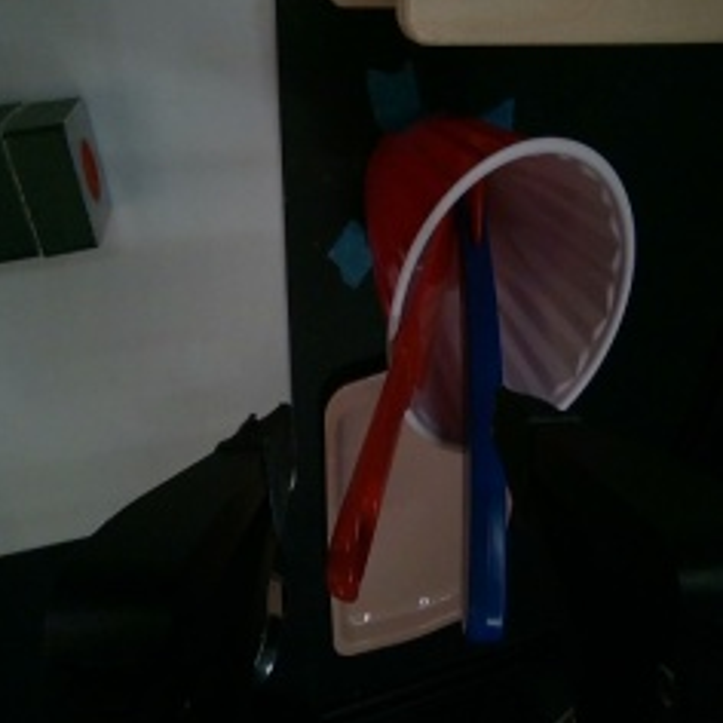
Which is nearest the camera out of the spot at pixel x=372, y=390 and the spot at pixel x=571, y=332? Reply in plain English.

It looks like the spot at pixel x=571, y=332 is nearer.

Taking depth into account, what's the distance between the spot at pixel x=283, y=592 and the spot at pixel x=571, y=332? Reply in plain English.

I get 25.6 cm.

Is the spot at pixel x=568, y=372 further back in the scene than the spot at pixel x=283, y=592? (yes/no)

No.

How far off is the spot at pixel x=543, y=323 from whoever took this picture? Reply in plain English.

The depth is 22.3 cm.

